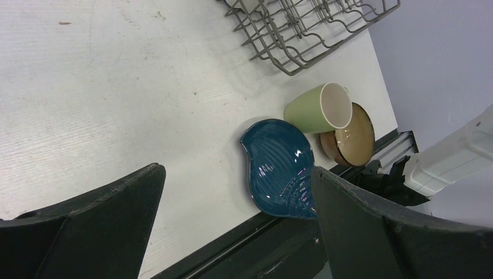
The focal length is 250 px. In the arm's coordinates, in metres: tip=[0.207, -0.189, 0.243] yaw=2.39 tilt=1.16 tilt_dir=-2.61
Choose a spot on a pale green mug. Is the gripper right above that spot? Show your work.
Pale green mug: at (319, 111)
Spot straight below the gripper: (148, 181)
Error right in the picture: about 0.234 m
Error up in the picture: about 0.114 m
Picture right, in the arm's axes = (cos(yaw), sin(yaw)) = (cos(2.39), sin(2.39)) = (-0.731, 0.683)
Picture up, in the arm's axes = (-sin(yaw), cos(yaw)) = (-0.683, -0.731)
Move = error right * picture right + error up * picture up = 0.234 * (-0.731, 0.683) + 0.114 * (-0.683, -0.731) = (-0.249, 0.076) m
Goal = tip + move = (0.207, -0.189) + (-0.249, 0.076) = (-0.042, -0.113) m
Distance to move = sqrt((-0.249)^2 + 0.076^2) = 0.260 m
Lined up (within 0.02 m)? 0.260 >= 0.02, so no
